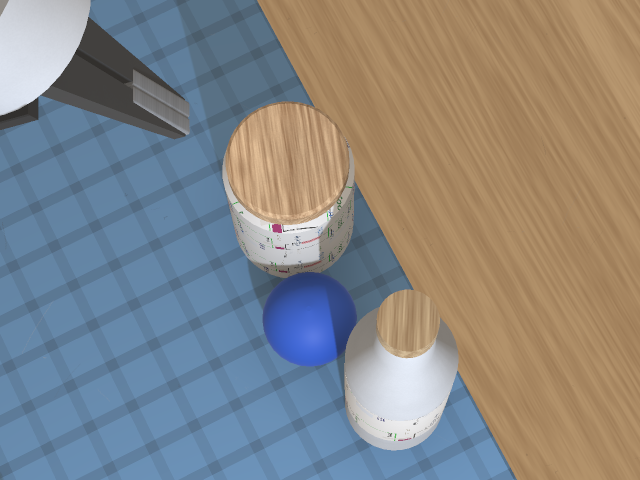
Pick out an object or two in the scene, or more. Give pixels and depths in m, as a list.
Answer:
- bottle (399,371): 0.831 m
- jar (290,188): 0.910 m

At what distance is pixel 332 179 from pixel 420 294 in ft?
0.46

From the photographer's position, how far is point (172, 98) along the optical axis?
0.72 meters

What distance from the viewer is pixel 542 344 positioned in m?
1.91

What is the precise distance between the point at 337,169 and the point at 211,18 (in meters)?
0.21

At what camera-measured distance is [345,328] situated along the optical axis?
97.8 centimetres

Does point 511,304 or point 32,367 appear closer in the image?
point 32,367

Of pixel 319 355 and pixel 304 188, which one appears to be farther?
pixel 319 355

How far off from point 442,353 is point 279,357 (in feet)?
0.62

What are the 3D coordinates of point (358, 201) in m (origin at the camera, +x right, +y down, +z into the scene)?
(0.024, -0.024, 1.044)

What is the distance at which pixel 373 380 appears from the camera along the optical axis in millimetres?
853

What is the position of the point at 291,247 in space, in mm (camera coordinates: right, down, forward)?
(-16, 4, 953)

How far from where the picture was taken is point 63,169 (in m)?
1.05

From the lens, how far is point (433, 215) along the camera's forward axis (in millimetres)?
1955

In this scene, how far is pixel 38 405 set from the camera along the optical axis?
3.325ft

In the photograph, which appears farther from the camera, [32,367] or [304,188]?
[32,367]

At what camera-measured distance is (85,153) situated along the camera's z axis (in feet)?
3.46

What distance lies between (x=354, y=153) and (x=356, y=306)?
960mm
